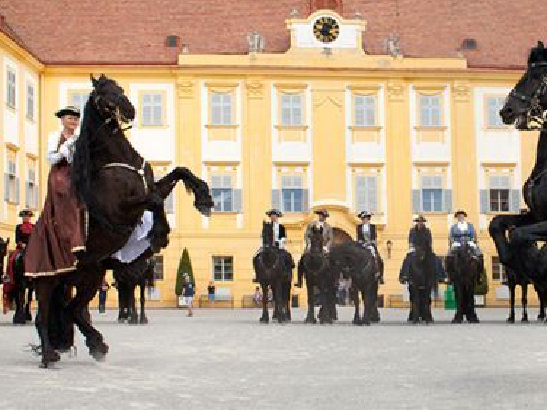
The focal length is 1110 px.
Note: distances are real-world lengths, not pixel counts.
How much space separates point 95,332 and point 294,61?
41659 mm

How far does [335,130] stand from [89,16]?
43.2ft

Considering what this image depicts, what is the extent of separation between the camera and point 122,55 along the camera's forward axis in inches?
2075

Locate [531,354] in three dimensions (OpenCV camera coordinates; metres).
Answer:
(2.95, 1.71, 12.60)

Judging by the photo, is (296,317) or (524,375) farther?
(296,317)

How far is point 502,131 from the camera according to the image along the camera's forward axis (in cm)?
5271

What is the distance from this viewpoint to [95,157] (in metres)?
11.4

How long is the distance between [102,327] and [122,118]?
11.7 metres

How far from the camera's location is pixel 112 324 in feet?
79.7

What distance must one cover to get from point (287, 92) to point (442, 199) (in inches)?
354

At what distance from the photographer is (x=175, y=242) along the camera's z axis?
51.0 m

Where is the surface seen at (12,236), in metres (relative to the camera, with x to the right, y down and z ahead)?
(-11.40, 1.35, 50.06)

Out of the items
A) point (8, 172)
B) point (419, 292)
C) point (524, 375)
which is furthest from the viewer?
point (8, 172)

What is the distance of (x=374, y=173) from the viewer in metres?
52.8

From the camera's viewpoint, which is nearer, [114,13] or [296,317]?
[296,317]

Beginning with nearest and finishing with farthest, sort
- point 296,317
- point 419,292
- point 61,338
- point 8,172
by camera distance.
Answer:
point 61,338 → point 419,292 → point 296,317 → point 8,172

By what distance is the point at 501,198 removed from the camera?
5287cm

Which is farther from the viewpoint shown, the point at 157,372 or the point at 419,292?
the point at 419,292

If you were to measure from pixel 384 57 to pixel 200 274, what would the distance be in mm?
13455

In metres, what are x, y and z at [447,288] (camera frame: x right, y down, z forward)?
(7.06, 3.40, 44.97)

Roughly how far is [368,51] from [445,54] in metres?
3.75

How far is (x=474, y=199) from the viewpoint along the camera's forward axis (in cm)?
5248

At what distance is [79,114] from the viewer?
1177cm
